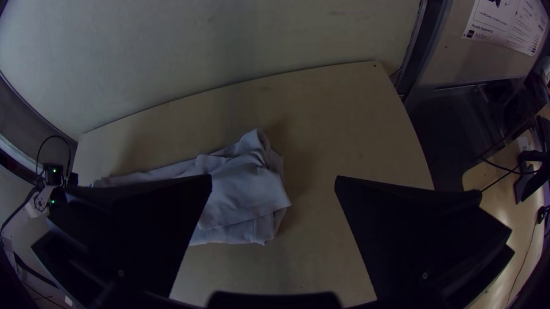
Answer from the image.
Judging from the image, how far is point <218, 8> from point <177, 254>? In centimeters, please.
40.1
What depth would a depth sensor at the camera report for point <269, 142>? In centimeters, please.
39.3
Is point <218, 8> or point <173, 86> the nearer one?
point <218, 8>
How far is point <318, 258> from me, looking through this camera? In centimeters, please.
27.7
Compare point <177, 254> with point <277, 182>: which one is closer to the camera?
point <177, 254>
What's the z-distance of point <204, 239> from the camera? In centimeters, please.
29.5
